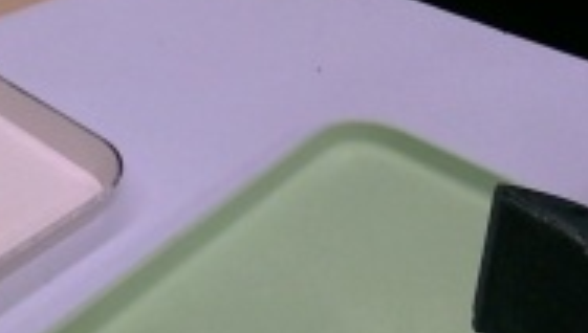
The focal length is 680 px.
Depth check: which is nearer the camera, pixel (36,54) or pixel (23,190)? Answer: pixel (23,190)
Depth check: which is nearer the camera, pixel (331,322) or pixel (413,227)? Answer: pixel (331,322)
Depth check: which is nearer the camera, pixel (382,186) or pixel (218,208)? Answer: pixel (218,208)
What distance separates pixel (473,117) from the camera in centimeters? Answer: 42.8 cm
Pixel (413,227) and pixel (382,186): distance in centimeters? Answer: 3.0 cm
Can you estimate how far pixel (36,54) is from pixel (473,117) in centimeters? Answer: 26.7 cm
